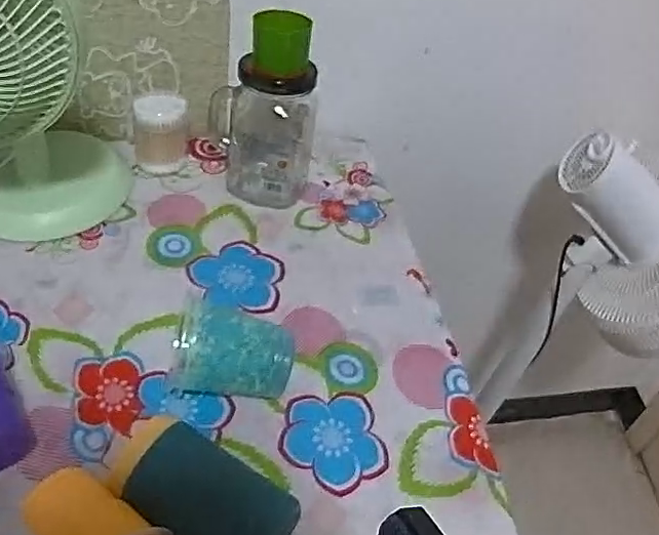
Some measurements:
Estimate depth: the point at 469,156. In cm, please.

approximately 83.3 centimeters

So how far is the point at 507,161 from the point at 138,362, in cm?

approximately 59.8 centimeters

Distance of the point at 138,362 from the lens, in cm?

approximately 46.7 centimeters

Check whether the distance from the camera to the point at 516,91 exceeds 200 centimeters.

no

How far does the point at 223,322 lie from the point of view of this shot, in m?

approximately 0.427 meters

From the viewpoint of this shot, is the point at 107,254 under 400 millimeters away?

no

